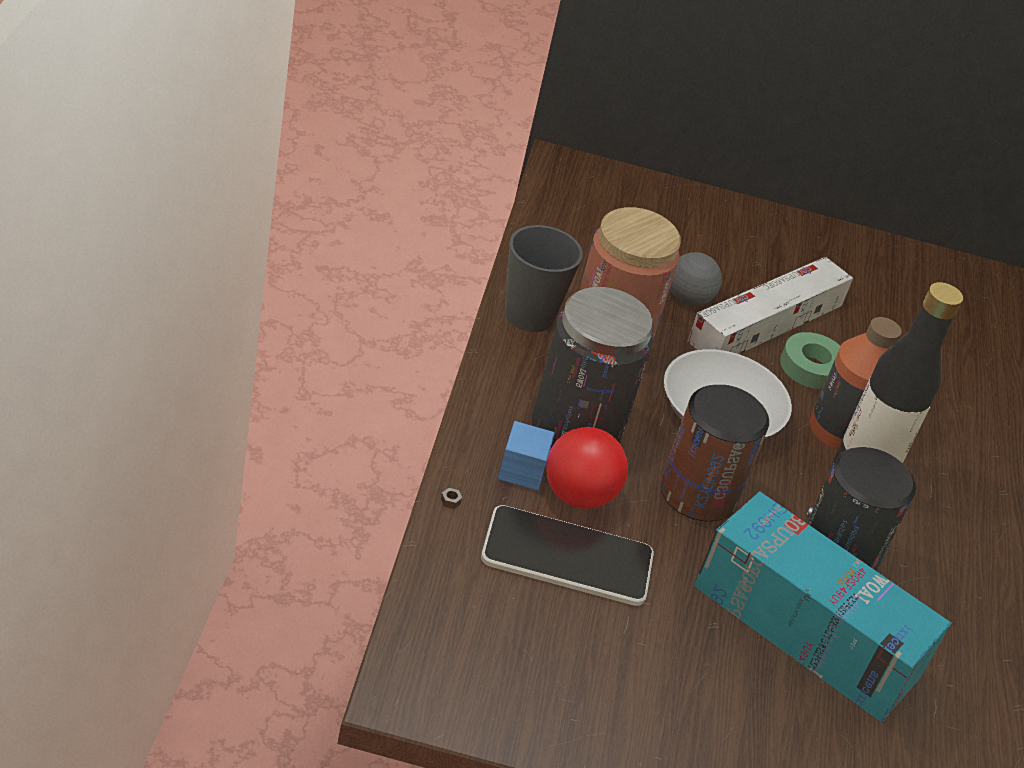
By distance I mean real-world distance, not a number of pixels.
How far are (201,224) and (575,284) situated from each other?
396 millimetres

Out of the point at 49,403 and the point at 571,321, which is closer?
the point at 49,403

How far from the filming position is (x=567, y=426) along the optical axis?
4.878 feet

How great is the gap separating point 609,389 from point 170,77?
1.563ft

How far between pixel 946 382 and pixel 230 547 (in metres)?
1.164

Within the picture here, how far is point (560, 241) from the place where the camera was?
1.631m

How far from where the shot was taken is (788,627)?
53.92 inches

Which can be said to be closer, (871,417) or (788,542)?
(788,542)

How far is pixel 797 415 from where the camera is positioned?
1.621m

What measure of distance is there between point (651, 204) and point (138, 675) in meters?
0.849

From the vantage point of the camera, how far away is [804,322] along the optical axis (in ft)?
5.687

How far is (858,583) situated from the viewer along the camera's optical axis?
135.8cm

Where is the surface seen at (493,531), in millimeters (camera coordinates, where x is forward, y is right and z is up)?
(1416, -16, -129)

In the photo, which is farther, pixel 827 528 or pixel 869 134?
pixel 869 134

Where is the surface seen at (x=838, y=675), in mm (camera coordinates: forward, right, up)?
(1356, 273, -244)

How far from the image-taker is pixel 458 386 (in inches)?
61.38

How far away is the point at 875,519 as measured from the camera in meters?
1.395
